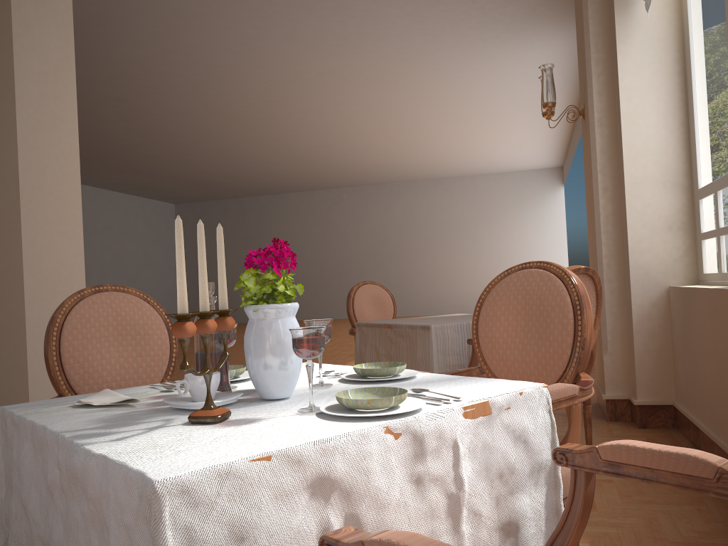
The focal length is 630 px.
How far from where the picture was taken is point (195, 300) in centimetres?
2058

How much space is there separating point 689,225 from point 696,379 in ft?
3.08

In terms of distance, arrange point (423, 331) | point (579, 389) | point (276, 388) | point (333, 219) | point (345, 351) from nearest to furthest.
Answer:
point (276, 388), point (579, 389), point (423, 331), point (345, 351), point (333, 219)

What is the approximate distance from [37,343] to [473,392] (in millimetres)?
4437

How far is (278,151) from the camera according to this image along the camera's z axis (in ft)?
45.6

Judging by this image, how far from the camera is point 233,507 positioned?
29.3 inches

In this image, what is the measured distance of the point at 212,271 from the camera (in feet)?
67.0

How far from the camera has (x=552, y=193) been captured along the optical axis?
58.1ft

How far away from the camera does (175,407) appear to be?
1.10 meters

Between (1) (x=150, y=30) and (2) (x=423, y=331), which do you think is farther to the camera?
(1) (x=150, y=30)

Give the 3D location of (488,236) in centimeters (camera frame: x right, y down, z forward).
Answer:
(357, -127, 1814)

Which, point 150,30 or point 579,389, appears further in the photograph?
point 150,30

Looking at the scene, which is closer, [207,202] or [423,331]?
[423,331]

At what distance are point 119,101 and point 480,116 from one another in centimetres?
636

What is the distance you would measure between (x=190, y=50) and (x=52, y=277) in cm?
423

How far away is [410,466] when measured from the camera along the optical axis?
0.95 meters

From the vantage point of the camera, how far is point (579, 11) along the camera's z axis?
404 centimetres

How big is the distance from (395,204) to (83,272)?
1419 centimetres

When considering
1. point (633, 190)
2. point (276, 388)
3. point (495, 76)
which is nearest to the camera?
point (276, 388)

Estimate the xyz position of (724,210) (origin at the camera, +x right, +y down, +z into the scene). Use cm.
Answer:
(171, -34, 299)

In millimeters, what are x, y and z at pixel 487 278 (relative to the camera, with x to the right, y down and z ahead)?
(3552, -67, 18156)

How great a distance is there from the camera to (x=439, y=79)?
958 cm

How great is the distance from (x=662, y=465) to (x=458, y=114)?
11.3 meters
